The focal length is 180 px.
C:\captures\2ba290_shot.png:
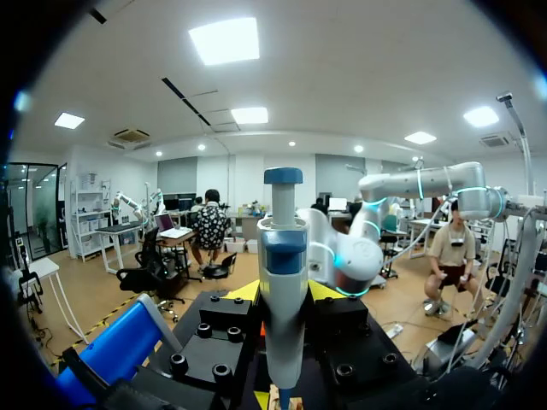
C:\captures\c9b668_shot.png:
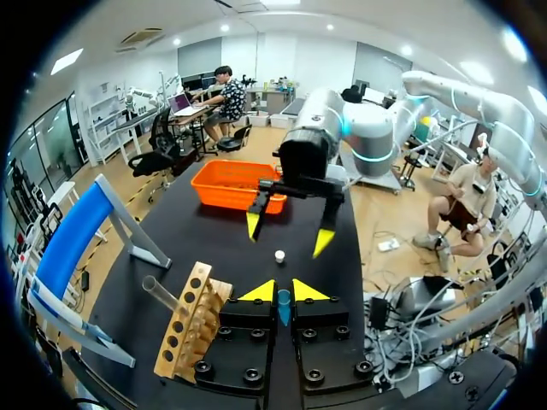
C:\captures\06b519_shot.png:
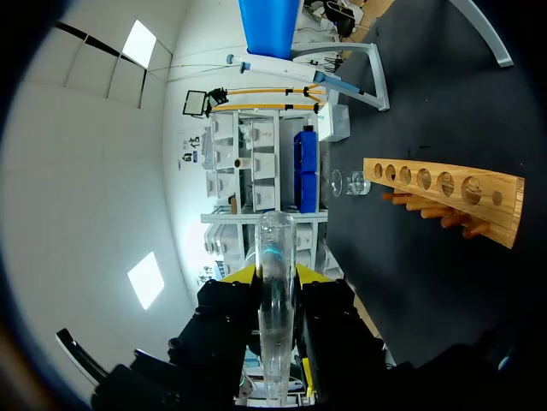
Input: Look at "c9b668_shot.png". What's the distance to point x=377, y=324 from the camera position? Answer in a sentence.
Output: The distance from the camera to point x=377, y=324 is 0.82 meters.
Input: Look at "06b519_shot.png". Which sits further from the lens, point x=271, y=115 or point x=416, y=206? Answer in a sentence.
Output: Between point x=416, y=206 and point x=271, y=115, the object deeper in the scene is point x=271, y=115.
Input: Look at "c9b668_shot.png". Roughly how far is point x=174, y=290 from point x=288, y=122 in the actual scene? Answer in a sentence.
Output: A string stretched from point x=174, y=290 to point x=288, y=122 would measure 3.53 meters.
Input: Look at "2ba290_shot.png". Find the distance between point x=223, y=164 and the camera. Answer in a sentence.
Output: The depth at point x=223, y=164 is 5.17 meters.
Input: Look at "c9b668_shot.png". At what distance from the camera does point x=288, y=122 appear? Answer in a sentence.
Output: Judging by eye, point x=288, y=122 is 3.25 meters from the camera.
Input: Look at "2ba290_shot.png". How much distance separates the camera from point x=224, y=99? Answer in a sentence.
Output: The distance from the camera to point x=224, y=99 is 2.19 meters.
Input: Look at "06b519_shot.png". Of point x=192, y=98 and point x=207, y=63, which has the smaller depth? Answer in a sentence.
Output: Between point x=192, y=98 and point x=207, y=63, the one closer to the camera is point x=192, y=98.
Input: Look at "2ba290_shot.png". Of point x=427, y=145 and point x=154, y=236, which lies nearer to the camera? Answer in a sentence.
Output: Of point x=154, y=236 and point x=427, y=145, the one nearer the lens is point x=154, y=236.
